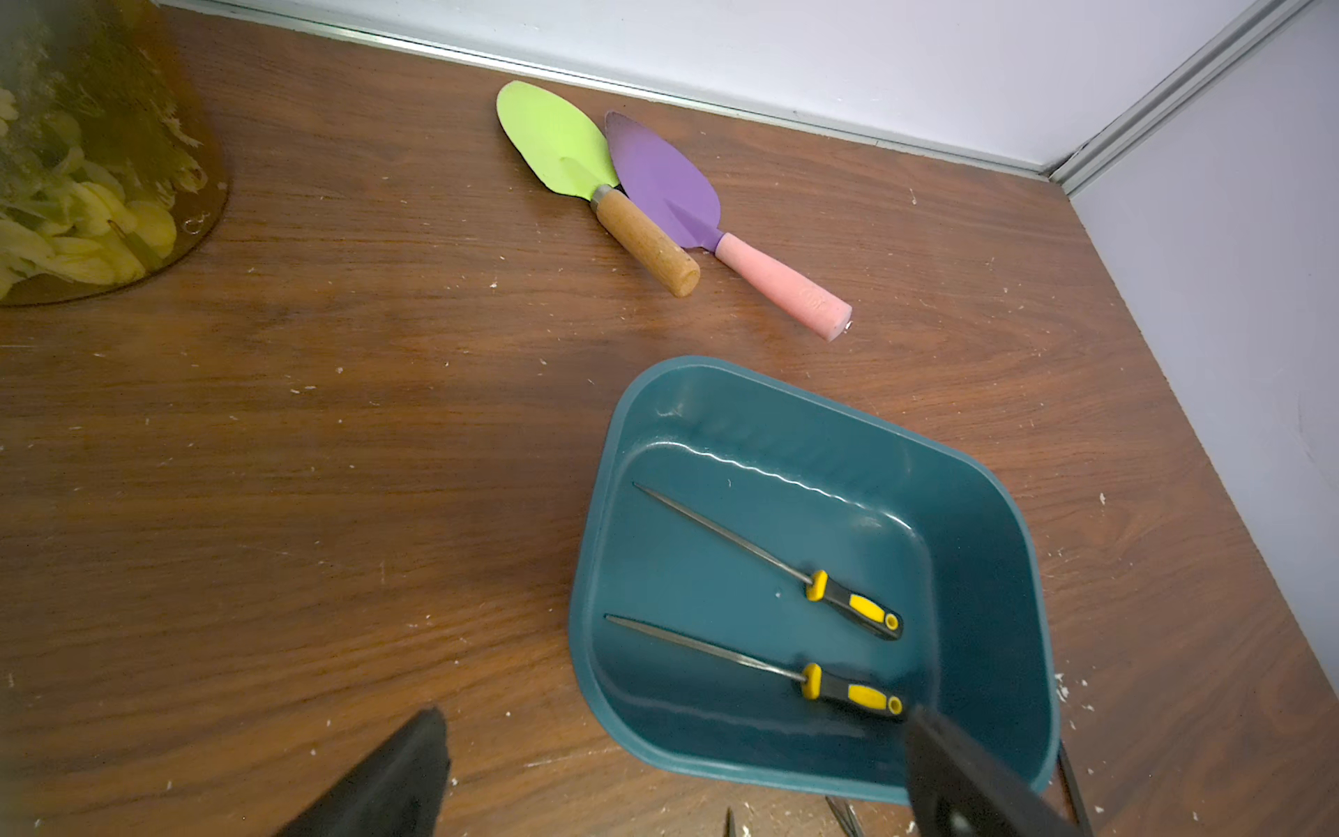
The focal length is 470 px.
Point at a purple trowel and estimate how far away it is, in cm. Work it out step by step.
Location: (667, 187)
Opposite edges: (605, 131), (833, 338)
Size in pixels = sqrt((833 - 605)^2 + (338 - 131)^2) = 308 px
True size: about 20.9 cm
Distance = focal length * true size / size in pixels = 470 * 20.9 / 308 = 31.9 cm
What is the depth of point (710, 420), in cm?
27.1
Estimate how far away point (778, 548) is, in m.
0.279
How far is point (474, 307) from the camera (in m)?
0.268
